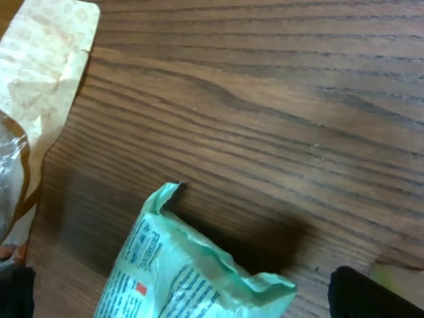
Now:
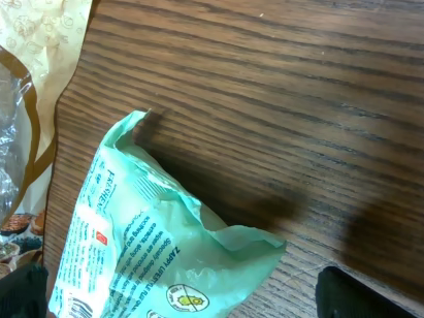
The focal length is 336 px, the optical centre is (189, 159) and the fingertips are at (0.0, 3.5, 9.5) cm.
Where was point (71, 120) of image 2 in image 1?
[55, 170]
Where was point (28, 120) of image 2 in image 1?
[21, 170]
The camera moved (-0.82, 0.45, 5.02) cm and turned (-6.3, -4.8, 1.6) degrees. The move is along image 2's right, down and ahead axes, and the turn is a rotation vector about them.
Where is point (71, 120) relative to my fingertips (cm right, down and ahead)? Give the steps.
In image 1: (55, 170)
Lens distortion: small
Corrected for the turn = (55, 170) rotated by (6.3, 4.8, -1.6) degrees = (86, 136)
Disparity in y = 136 - 120 = 16 px
Pixels from centre = 136 - 159 = -23 px
Depth = (focal length × move down - pixels from centre × move ahead) / disparity = (336 × 0.45 - (-23) × 5.02) / 16 = (151.2 - (-115.46)) / 16 = 266.66 / 16 = 16.7 cm
Right of the camera = (x - centre x) × depth / focal length = (71 - 189) × 16.7 / 336 = -5.9 cm
Down from the camera = (y - centre y) × depth / focal length = (120 - 159) × 16.7 / 336 = -1.9 cm
Offset = (right, down, depth) - fingertips = (-5.9, -1.9, 16.7) - (0.0, 3.5, 9.5) = (-5.9, -5.4, 7.2) cm
Is that point where the fingertips would close? no
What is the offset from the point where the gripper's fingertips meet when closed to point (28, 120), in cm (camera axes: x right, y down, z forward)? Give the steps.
In image 1: (21, 170)
Lens distortion: small
Corrected for the turn = (21, 170) rotated by (6.3, 4.8, -1.6) degrees = (54, 137)
Disparity in x = 54 - 28 = 26 px
Pixels from centre = 54 - 189 = -135 px
Depth = (focal length × move right - pixels from centre × move ahead) / disparity = (336 × (-0.82) - (-135) × 5.02) / 26 = (-275.52 - (-677.7)) / 26 = 402.18 / 26 = 15.5 cm
Right of the camera = (x - centre x) × depth / focal length = (28 - 189) × 15.5 / 336 = -7.4 cm
Down from the camera = (y - centre y) × depth / focal length = (120 - 159) × 15.5 / 336 = -1.8 cm
Offset = (right, down, depth) - fingertips = (-7.4, -1.8, 15.5) - (0.0, 3.5, 9.5) = (-7.4, -5.3, 6.0) cm
Is that point where the fingertips would close? no
